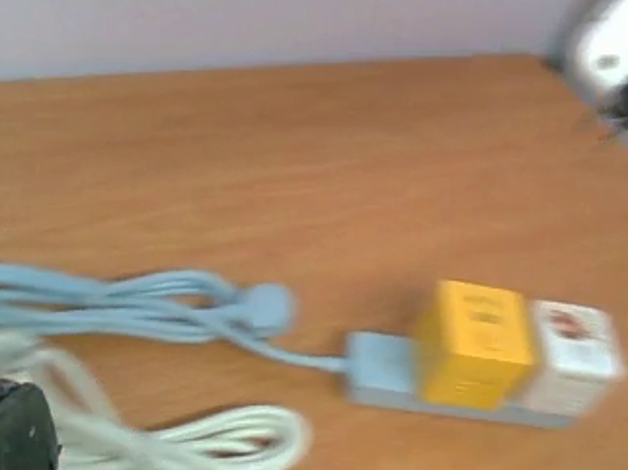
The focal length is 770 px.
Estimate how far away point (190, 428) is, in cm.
44.1
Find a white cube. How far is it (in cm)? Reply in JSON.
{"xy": [580, 363], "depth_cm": 49.4}
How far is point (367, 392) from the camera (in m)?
0.505
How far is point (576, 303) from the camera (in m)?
0.665
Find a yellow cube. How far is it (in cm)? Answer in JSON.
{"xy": [476, 348], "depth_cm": 47.3}
